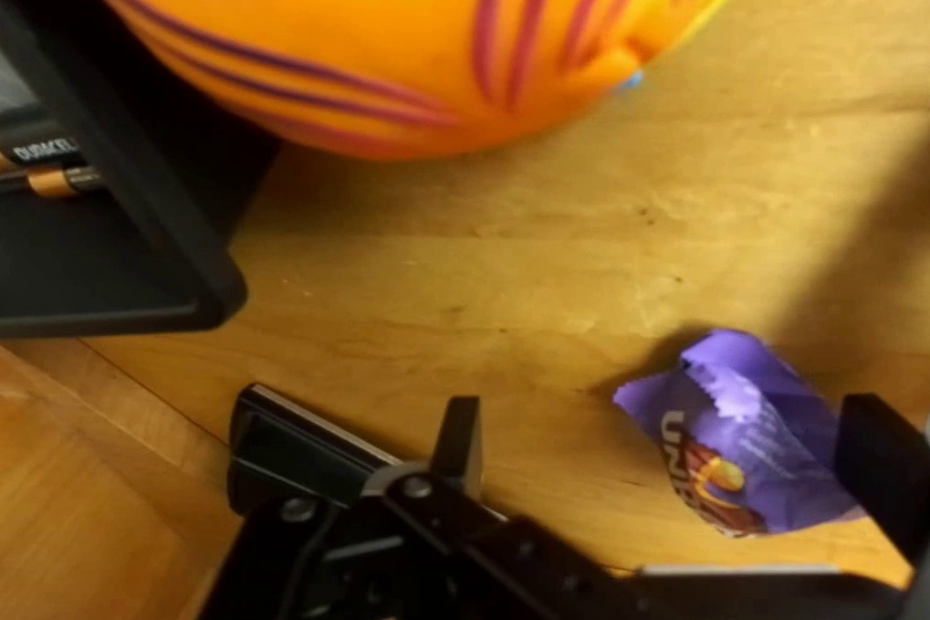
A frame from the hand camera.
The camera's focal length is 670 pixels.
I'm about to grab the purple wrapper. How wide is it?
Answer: Best guess: 42 mm.
